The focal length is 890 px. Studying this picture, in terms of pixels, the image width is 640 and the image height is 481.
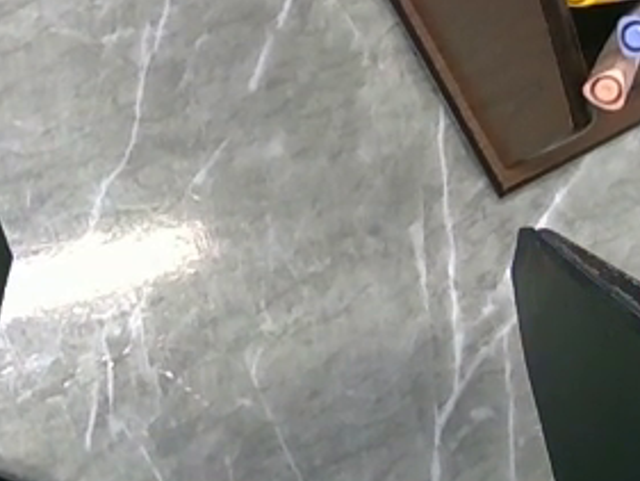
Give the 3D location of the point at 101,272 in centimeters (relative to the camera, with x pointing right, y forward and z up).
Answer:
(-8.4, 34.4, -1.2)

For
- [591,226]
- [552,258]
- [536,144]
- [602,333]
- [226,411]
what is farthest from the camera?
[591,226]

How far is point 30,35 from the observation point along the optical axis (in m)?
0.348

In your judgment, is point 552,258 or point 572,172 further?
point 572,172

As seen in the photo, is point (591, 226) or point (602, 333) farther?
point (591, 226)

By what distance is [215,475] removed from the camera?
1.123 ft

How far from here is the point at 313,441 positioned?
348mm

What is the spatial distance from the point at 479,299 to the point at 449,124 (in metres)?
0.072

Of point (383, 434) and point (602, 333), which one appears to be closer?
point (602, 333)

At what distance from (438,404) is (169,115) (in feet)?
0.507

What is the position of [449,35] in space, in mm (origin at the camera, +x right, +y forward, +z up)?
(49, 330, 77)

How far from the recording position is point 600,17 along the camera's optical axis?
29.8 cm

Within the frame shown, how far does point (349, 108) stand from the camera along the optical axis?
0.362 metres

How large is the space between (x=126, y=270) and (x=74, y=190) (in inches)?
1.47

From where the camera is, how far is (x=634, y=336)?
0.326 ft

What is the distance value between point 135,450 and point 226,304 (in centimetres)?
6.3

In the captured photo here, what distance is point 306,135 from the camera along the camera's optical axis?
0.358 metres

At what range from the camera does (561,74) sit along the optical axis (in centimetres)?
26.9

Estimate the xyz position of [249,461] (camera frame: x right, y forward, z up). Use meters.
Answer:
(-0.027, 0.344, -0.082)

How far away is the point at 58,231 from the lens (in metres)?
0.343

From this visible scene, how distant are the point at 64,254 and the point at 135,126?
0.057m

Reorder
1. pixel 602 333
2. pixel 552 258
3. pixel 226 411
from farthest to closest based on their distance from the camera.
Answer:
pixel 226 411 > pixel 552 258 > pixel 602 333
